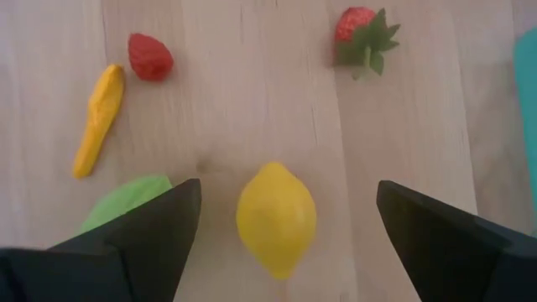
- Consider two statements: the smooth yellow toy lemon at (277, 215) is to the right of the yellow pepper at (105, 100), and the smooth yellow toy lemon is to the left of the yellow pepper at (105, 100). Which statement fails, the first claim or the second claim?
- The second claim
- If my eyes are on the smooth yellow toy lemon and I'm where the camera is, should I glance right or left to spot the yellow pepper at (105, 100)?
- Left
